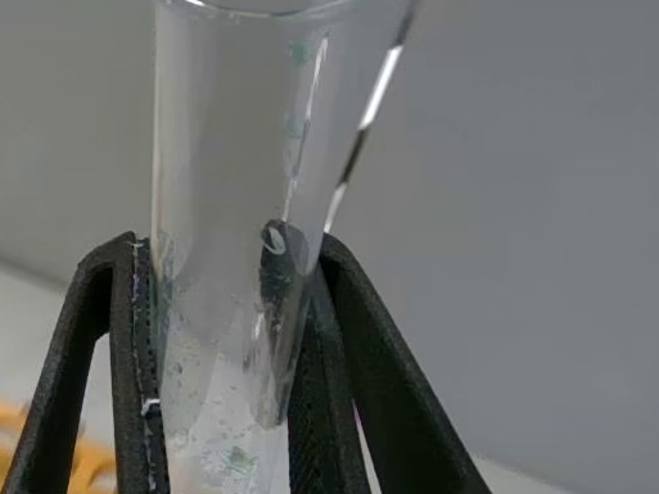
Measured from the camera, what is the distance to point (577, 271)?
1.668ft

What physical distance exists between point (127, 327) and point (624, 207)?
1.236 ft

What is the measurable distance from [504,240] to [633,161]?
7.8cm

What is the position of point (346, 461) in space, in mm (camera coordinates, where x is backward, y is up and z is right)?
(-131, -33, 2)

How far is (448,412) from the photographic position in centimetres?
58.5

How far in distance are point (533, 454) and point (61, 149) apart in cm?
37.4

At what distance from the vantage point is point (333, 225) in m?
0.520

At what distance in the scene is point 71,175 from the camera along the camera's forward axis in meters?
0.542

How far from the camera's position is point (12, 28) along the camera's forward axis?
48.9cm

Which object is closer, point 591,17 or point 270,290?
point 270,290

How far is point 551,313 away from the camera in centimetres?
52.7

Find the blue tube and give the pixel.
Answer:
[246, 245]

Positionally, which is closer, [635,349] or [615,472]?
[635,349]

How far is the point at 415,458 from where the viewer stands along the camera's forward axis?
140 millimetres

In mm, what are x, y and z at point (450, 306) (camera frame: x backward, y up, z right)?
(-537, -37, 70)

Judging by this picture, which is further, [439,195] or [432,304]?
[432,304]

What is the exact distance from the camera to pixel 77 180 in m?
0.542

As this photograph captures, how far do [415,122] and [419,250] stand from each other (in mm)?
83
